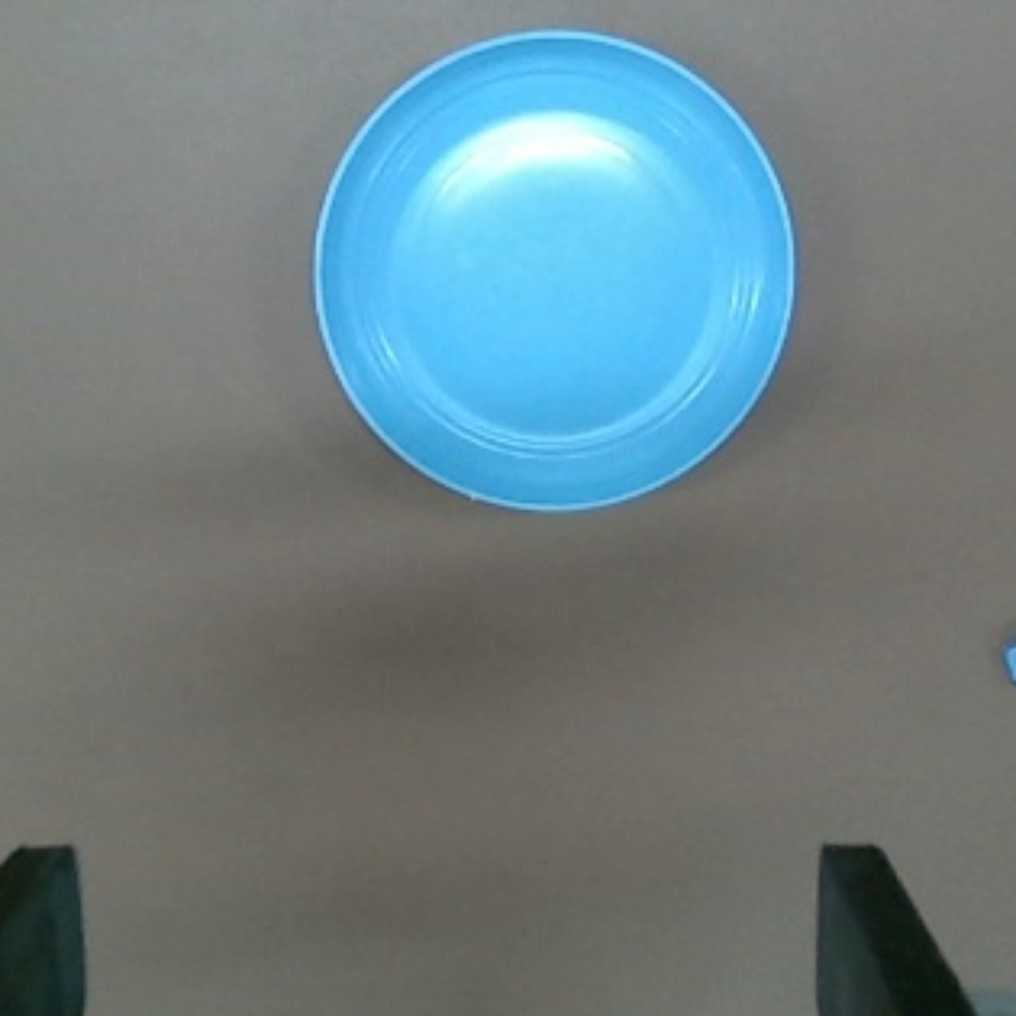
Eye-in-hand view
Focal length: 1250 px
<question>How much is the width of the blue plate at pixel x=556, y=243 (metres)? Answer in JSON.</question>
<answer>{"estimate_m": 0.197}</answer>
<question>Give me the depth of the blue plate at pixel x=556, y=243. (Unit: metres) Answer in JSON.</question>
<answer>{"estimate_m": 0.530}</answer>
